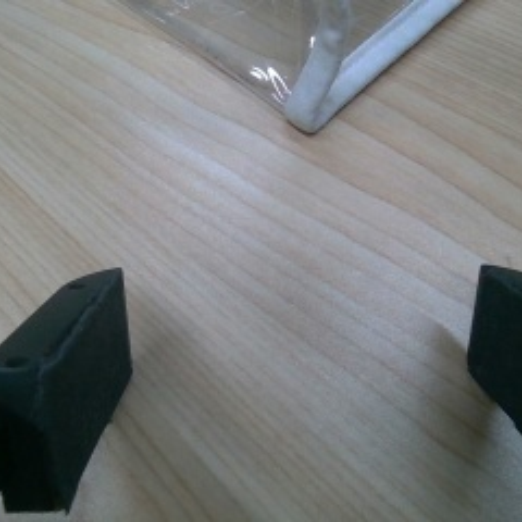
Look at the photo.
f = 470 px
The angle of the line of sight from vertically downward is 29 degrees.
